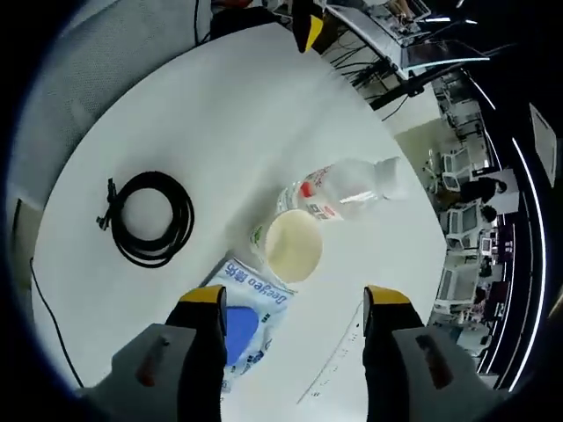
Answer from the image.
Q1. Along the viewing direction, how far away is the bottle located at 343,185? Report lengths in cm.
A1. The bottle located at 343,185 has a depth from the camera of 15.6 centimeters.

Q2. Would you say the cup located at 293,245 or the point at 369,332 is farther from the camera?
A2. Seen from the camera, of the cup located at 293,245 and the point at 369,332 the further one is the cup located at 293,245.

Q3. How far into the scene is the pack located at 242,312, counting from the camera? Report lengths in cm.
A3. The pack located at 242,312 lies at roughly 20.3 centimeters from the camera.

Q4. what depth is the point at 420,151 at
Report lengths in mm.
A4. The depth of the point at 420,151 is 2408 millimeters.

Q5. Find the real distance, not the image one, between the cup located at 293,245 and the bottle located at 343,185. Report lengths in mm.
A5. The straight-line distance between the cup located at 293,245 and the bottle located at 343,185 is 78 millimeters.

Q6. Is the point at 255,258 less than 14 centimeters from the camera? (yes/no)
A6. No.

